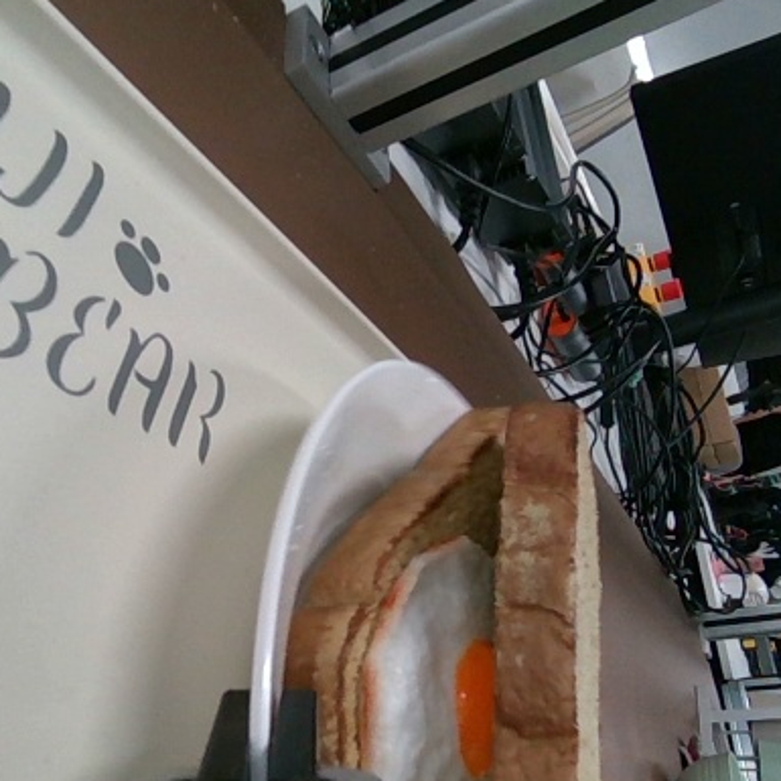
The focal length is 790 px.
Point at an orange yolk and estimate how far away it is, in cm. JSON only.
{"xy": [475, 674], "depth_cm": 20.4}
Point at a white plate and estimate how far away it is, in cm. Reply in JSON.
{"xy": [384, 418], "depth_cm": 22.6}
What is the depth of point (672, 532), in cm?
112.3
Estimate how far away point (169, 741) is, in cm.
17.2
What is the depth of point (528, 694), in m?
0.18
